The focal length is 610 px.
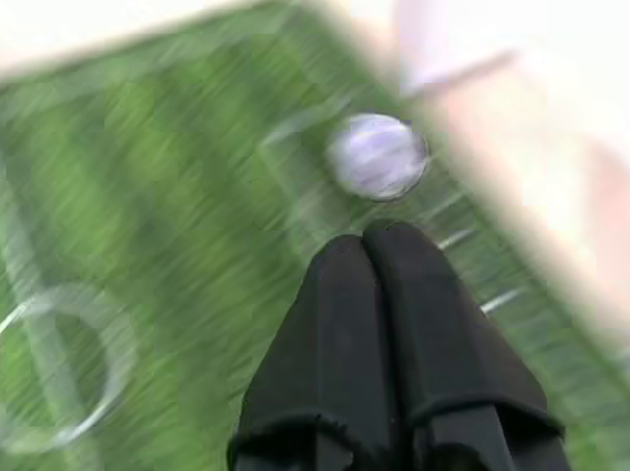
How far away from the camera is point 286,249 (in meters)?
0.188

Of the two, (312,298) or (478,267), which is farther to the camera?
(478,267)

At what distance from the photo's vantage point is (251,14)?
248mm

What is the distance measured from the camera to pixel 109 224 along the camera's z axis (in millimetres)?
193

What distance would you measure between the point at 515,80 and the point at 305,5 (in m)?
0.092

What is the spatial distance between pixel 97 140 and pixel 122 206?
0.100ft

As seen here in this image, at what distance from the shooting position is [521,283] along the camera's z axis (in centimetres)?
18.0

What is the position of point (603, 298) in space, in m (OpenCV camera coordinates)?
(0.086, 0.019, 0.178)

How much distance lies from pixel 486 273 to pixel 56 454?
12.7 centimetres

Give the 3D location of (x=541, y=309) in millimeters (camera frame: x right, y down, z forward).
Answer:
(67, 22, 176)

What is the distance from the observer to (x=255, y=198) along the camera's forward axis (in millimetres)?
198

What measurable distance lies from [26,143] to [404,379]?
18.9cm

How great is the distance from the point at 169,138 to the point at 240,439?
0.540ft

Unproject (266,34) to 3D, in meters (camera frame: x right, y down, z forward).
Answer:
(-0.019, -0.081, 0.241)

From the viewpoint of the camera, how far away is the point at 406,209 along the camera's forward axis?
0.637 ft

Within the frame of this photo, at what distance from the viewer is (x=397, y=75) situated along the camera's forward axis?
22.8 centimetres

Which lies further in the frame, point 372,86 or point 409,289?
point 372,86

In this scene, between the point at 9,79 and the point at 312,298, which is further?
the point at 9,79

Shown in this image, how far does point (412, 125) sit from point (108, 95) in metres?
0.111

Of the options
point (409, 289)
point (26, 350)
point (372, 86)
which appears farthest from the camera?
point (372, 86)

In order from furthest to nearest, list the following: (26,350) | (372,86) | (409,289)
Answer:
(372,86), (26,350), (409,289)

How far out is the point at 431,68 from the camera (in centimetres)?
23.1

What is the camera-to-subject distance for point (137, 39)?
0.240 metres
